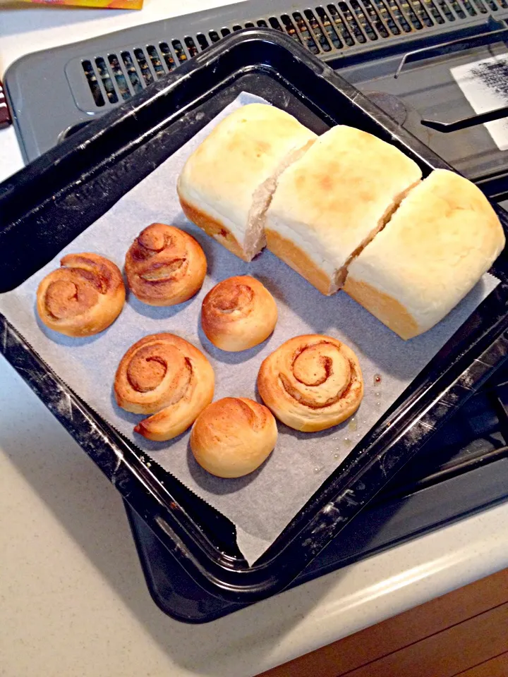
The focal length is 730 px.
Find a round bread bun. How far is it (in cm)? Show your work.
Location: (164, 384)
Opposite edges: (162, 333), (165, 439)
Span in pixels = sqrt((165 - 162)**2 + (439 - 333)**2) = 106 px
Real span ~ 7.9 cm
Distance = focal length * real span / span in pixels = 730 * 7.9 / 106 = 54.4 cm
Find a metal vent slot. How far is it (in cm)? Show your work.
Location: (93, 82)
Opposite edges: (85, 61), (101, 105)
Span in pixels = sqrt((101 - 85)**2 + (105 - 61)**2) = 47 px
Real span ~ 4.3 cm
Distance = focal length * real span / span in pixels = 730 * 4.3 / 47 = 66.8 cm
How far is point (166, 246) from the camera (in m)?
0.579
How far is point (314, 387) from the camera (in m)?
0.536
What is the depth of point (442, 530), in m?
0.562
